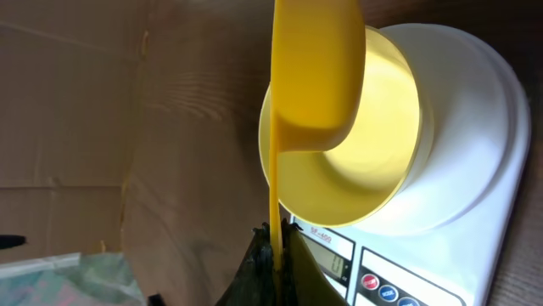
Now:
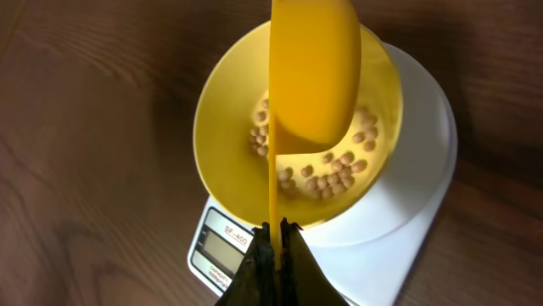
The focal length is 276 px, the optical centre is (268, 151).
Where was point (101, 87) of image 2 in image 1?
[198, 128]
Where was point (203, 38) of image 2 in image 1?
[262, 65]
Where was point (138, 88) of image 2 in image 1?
[223, 122]
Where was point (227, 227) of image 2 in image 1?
[312, 228]
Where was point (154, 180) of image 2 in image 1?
[250, 196]
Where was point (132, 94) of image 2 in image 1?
[220, 128]
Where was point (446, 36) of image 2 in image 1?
out of view
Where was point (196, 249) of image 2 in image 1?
hidden
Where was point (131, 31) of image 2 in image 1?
[208, 76]
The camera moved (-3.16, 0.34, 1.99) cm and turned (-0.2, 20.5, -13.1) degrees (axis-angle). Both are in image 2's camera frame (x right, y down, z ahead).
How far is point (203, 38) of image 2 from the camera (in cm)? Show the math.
Match in image 1: (262, 65)
Lens distortion: small
With the camera's turn undone = (262, 65) rotated by (0.2, -20.5, 13.1) degrees = (181, 48)
Shift in x = 181 − 203 = -22 px
Pixels from centre = 181 − 268 = -87 px
Depth = (focal length × move right − pixels from centre × move ahead) ÷ shift = (276 × (-3.16) − (-87) × 1.99) ÷ (-22) = (-872.16 − (-173.13)) ÷ (-22) = -699.03 ÷ (-22) = 31.8 cm
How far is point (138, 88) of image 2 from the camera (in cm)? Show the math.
Match in image 1: (223, 122)
Lens distortion: small
With the camera's turn undone = (223, 122) rotated by (0.2, -20.5, 13.1) degrees = (121, 94)
Shift in x = 121 − 138 = -17 px
Pixels from centre = 121 − 268 = -147 px
Depth = (focal length × move right − pixels from centre × move ahead) ÷ shift = (276 × (-3.16) − (-147) × 1.99) ÷ (-17) = (-872.16 − (-292.53)) ÷ (-17) = -579.63 ÷ (-17) = 34.1 cm
